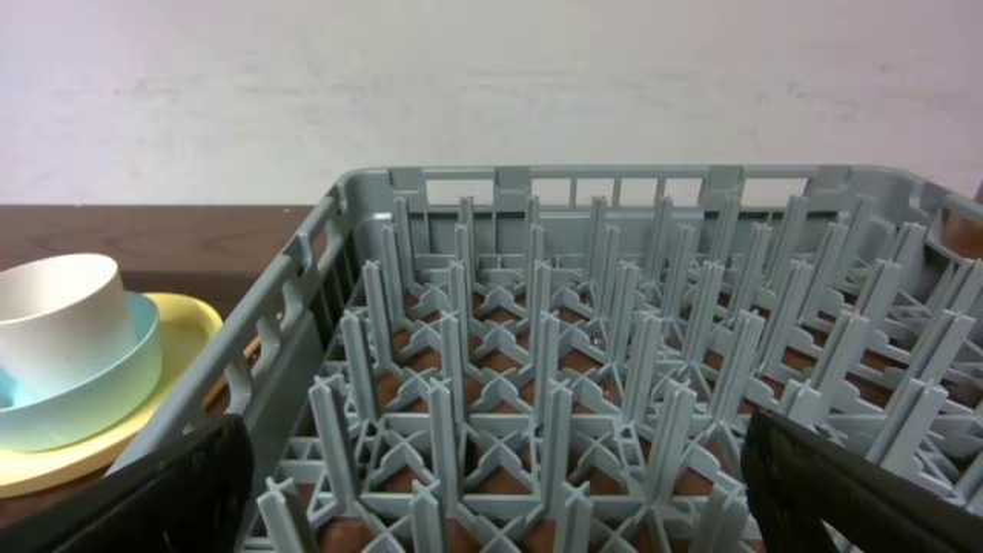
L/R offset to the bowl at <46, 423>:
left by 249 mm
axial distance tip to the bowl at <46, 423>:
145 mm
